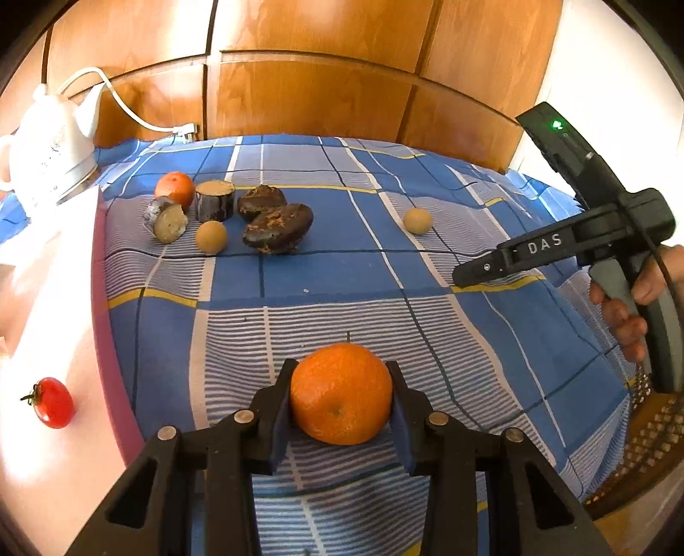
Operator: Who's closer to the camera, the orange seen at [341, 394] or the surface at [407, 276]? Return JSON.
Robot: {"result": "orange seen at [341, 394]"}
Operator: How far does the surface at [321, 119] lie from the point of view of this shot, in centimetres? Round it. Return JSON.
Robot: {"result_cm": 41}
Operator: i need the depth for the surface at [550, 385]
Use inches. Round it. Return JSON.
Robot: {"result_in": 6}
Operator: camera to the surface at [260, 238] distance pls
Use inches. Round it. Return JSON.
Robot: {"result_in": 6}
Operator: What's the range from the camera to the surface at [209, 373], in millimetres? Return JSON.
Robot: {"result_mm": 108}
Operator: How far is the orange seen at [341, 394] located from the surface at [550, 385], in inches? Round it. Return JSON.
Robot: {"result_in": 7}
